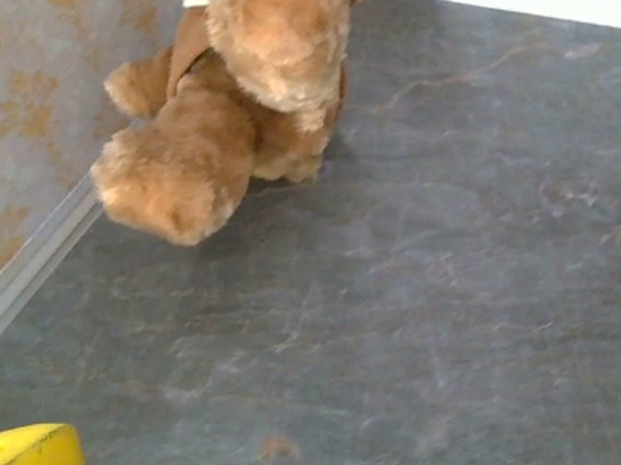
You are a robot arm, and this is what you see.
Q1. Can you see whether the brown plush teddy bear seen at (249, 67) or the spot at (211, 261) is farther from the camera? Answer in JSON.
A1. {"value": "spot at (211, 261)"}

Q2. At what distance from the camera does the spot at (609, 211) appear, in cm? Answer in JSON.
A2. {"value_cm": 37.9}

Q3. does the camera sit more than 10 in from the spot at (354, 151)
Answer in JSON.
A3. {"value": true}

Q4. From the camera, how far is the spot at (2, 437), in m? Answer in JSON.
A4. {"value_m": 0.093}

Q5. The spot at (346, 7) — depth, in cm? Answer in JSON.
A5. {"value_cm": 27.8}

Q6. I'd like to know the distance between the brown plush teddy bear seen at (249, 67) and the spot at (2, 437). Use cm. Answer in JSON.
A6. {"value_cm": 21.8}

